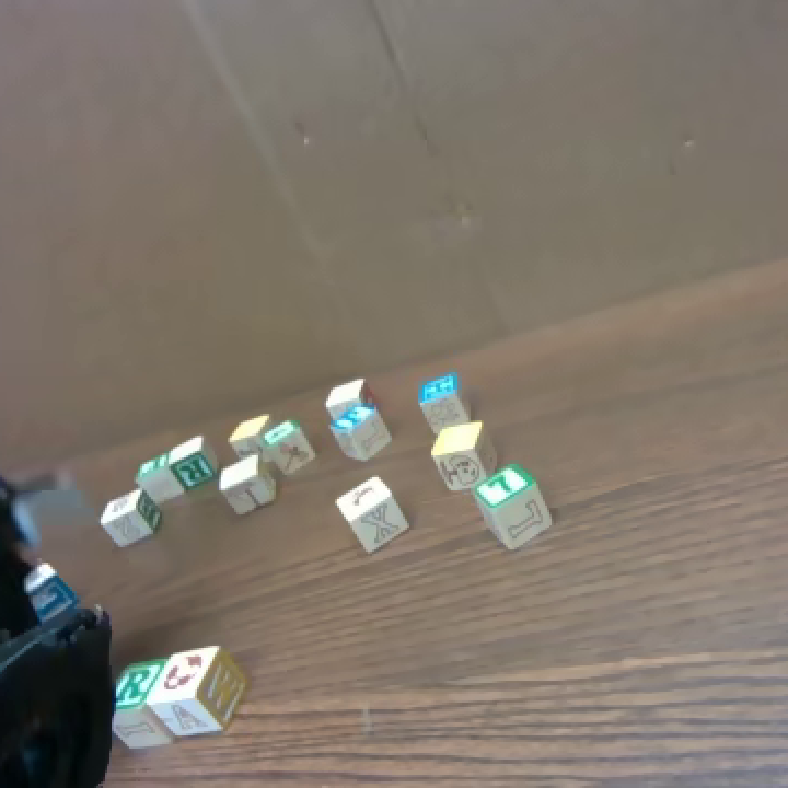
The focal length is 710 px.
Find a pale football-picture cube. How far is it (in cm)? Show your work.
Position in the image: (368, 504)
Edges: (357, 486), (388, 539)
Apparent size = sqrt((388 - 357)^2 + (539 - 486)^2) = 61 px
Actual size ≈ 3.8 cm
Distance = focal length * actual size / apparent size = 710 * 3.8 / 61 = 44.2 cm
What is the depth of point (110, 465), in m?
0.754
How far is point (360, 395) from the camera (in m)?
0.577
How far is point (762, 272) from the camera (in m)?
0.563
